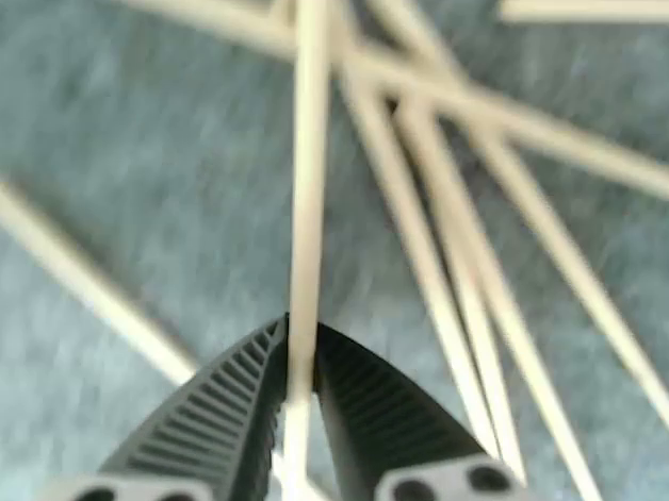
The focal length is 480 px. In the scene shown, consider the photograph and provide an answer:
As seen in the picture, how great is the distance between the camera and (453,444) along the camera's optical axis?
0.085 m

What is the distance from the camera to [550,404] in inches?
6.25

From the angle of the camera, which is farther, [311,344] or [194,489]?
[311,344]

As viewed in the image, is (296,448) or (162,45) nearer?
(162,45)

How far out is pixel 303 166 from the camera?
0.111 m

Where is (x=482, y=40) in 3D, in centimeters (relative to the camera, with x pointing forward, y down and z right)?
(10.5, -4.5, 3.2)

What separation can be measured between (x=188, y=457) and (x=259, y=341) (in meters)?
0.037

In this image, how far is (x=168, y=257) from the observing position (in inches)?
4.65

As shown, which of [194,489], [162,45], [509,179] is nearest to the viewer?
[194,489]

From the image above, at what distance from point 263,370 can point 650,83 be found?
11.2 centimetres

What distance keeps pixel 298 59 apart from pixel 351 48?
0.037 feet

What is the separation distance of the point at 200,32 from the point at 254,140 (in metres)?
0.024

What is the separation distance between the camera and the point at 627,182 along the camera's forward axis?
0.126 metres

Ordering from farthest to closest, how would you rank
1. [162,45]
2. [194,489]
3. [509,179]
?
[509,179] > [162,45] > [194,489]

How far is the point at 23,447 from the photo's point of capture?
139 mm

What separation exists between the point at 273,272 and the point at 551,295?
8.0cm

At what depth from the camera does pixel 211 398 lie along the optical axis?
3.76 inches

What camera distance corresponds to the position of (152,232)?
4.52 inches

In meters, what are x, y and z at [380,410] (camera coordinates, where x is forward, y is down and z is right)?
(0.094, 0.031, 0.009)

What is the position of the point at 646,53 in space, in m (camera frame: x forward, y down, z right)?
(0.111, -0.045, 0.072)

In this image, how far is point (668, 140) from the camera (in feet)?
0.400

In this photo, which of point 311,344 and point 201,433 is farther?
point 311,344
